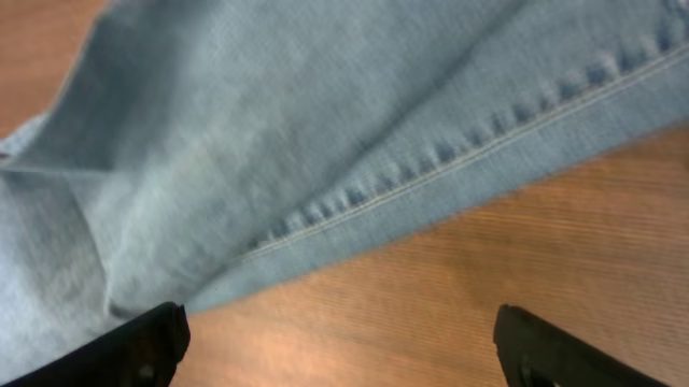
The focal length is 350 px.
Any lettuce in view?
no
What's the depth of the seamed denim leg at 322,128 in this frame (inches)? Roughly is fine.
6 inches
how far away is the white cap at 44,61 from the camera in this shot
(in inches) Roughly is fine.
not found
